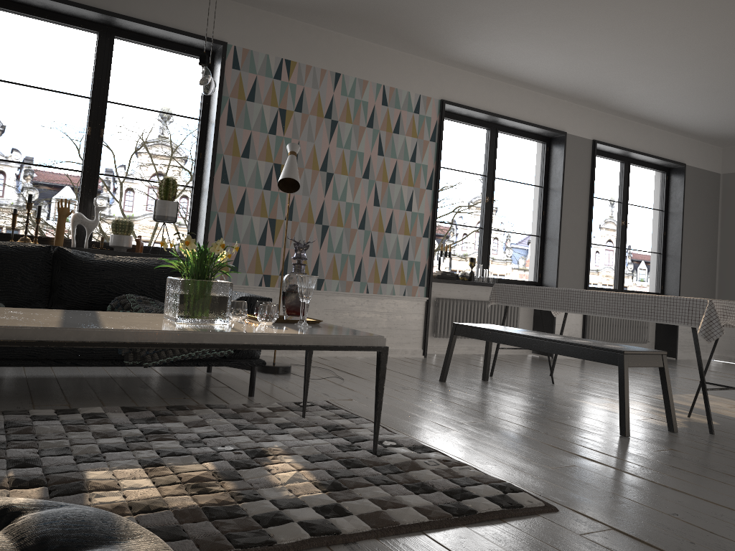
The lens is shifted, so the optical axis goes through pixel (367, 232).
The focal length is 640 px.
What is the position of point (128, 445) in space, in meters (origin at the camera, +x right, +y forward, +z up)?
(-0.93, 2.49, -0.83)

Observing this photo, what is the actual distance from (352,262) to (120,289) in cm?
254

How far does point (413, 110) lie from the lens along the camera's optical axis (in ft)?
20.8

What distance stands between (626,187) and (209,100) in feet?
18.2

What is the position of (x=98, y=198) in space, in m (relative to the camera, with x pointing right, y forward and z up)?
(-14.23, 33.63, 1.79)

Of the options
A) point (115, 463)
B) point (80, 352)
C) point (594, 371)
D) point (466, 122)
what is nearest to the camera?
point (115, 463)

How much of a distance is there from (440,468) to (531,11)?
393 cm

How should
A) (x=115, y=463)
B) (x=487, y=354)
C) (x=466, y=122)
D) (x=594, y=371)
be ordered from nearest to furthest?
(x=115, y=463)
(x=487, y=354)
(x=594, y=371)
(x=466, y=122)

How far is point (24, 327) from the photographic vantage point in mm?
1984

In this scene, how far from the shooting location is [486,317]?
23.0ft

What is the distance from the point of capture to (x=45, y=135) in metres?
32.4

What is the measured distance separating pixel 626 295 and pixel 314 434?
2.43m

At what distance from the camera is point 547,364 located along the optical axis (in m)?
6.62

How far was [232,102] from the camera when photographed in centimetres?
540

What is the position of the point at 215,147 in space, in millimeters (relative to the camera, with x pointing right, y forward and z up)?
(-1262, 5279, 704)

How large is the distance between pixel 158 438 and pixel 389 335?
146 inches

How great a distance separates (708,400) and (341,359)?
2979mm

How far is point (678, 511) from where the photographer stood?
7.51ft

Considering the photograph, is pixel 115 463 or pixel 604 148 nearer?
pixel 115 463

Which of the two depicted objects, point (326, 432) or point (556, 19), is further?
point (556, 19)

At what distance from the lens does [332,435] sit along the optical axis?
2.91 meters

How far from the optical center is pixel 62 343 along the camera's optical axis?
2.02 m

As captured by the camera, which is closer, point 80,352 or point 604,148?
point 80,352
